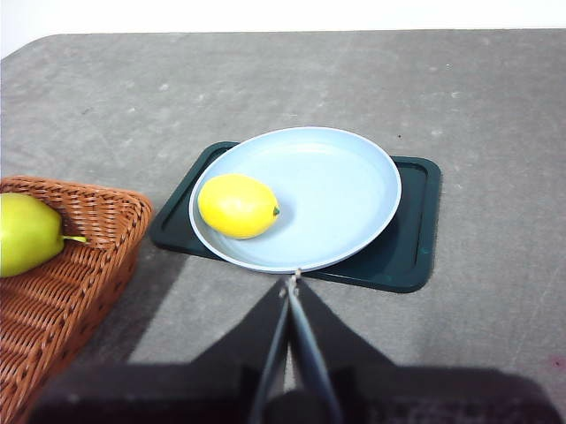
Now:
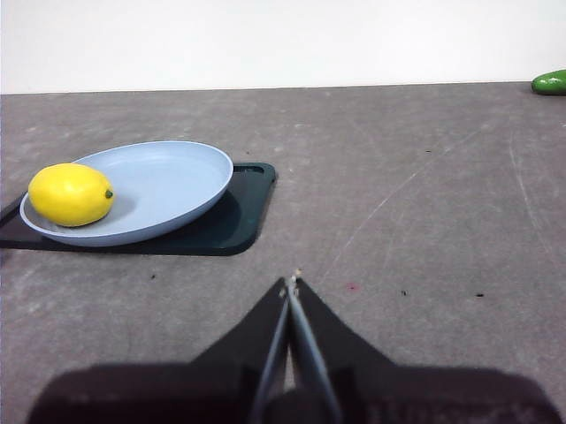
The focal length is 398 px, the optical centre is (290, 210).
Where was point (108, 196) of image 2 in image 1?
[275, 214]
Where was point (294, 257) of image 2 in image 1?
[480, 306]
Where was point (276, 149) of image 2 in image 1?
[433, 133]
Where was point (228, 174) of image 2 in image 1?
[396, 189]
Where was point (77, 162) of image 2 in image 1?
[229, 153]
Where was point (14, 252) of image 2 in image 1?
[186, 257]
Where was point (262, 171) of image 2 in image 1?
[425, 172]
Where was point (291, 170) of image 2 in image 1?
[457, 168]
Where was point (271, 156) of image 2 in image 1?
[429, 144]
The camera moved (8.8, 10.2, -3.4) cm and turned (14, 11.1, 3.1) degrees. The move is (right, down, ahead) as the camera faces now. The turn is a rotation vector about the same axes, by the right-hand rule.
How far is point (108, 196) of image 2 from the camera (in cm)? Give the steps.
Same point in image 1: (275, 214)
Lens distortion: small
Corrected for the turn = (275, 214) rotated by (-14, -11.1, -3.1) degrees = (197, 318)
Shift in y = 318 - 196 = 122 px
Pixels from centre = 318 - 210 = 108 px
Depth = (focal length × move down - pixels from centre × move ahead) / shift = (398 × 10.2 - 108 × (-3.4)) / 122 = (4059.6 - (-367.2)) / 122 = 4426.8 / 122 = 36.3 cm
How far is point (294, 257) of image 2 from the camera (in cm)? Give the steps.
Same point in image 1: (480, 306)
Lens distortion: small
Corrected for the turn = (480, 306) rotated by (-14, -11.1, -3.1) degrees = (412, 397)
Shift in y = 397 - 257 = 140 px
Pixels from centre = 397 - 210 = 187 px
Depth = (focal length × move down - pixels from centre × move ahead) / shift = (398 × 10.2 - 187 × (-3.4)) / 140 = (4059.6 - (-635.8)) / 140 = 4695.4 / 140 = 33.5 cm
